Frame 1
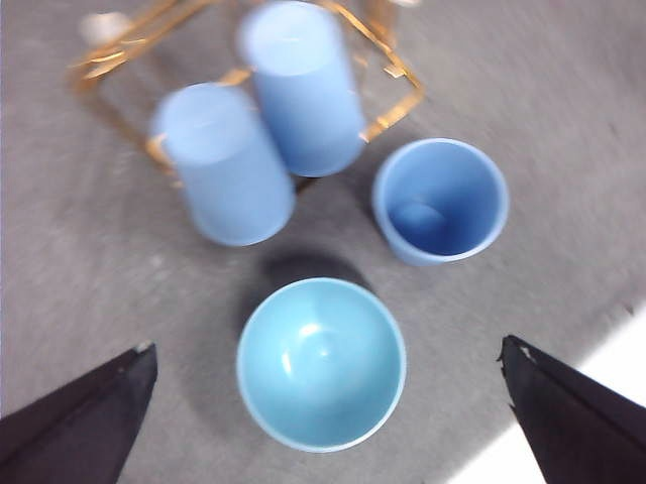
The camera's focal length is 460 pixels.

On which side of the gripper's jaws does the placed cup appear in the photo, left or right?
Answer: right
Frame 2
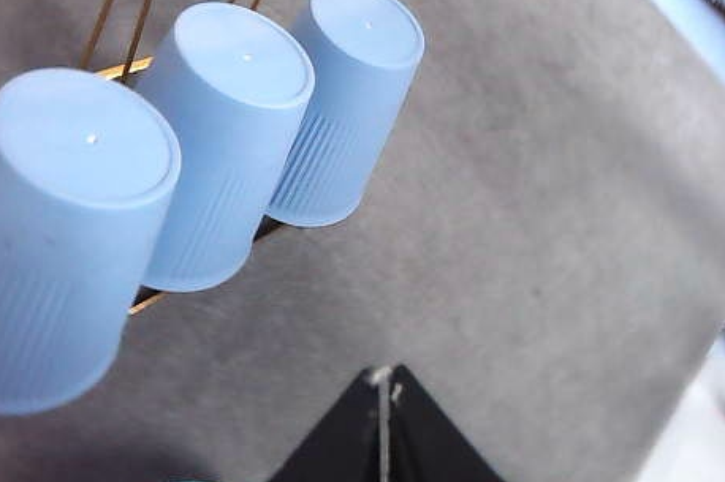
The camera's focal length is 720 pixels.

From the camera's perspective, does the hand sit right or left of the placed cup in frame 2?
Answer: right
